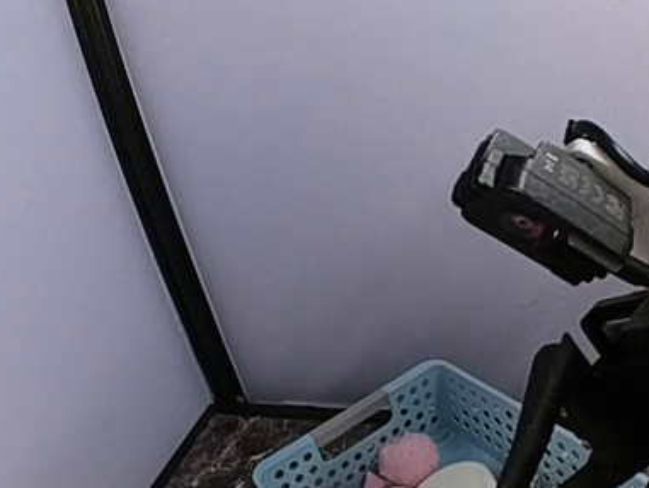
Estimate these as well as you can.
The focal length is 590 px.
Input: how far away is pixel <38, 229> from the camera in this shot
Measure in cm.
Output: Its depth is about 52.4 cm.
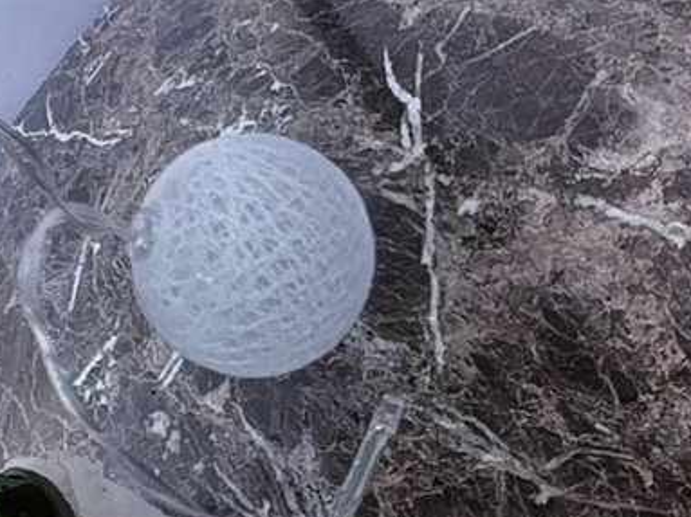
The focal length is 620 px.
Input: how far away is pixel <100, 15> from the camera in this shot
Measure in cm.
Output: Its depth is about 60.3 cm.
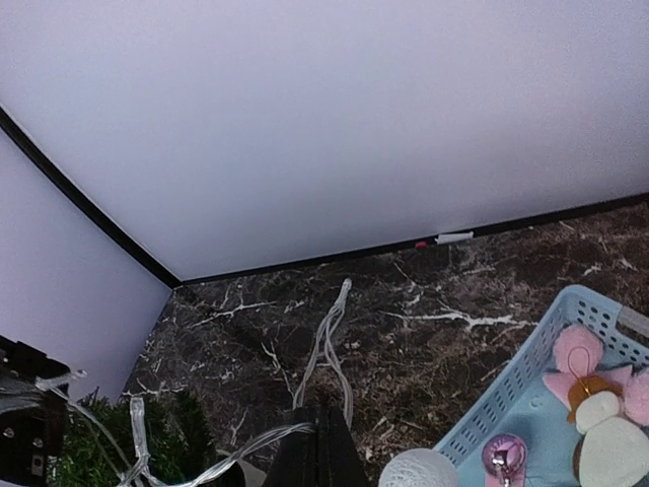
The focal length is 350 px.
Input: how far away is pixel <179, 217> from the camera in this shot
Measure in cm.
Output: Its depth is about 74.8 cm.
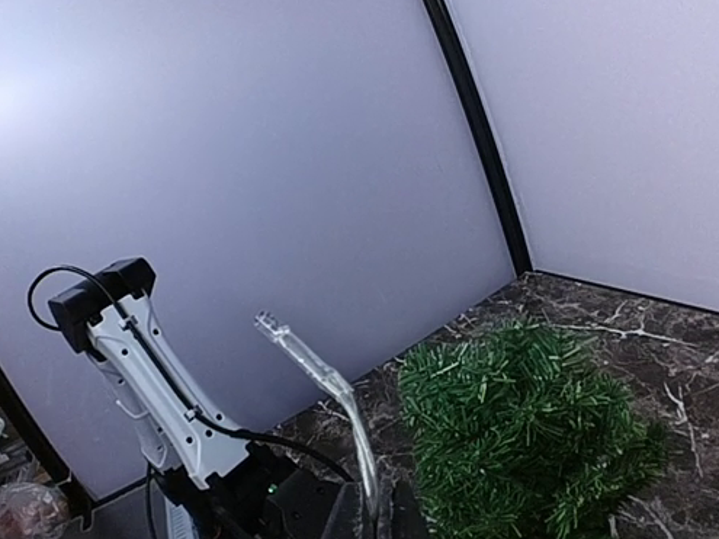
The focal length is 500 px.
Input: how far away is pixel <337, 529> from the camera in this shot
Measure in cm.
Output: Its depth is about 7.5 cm.
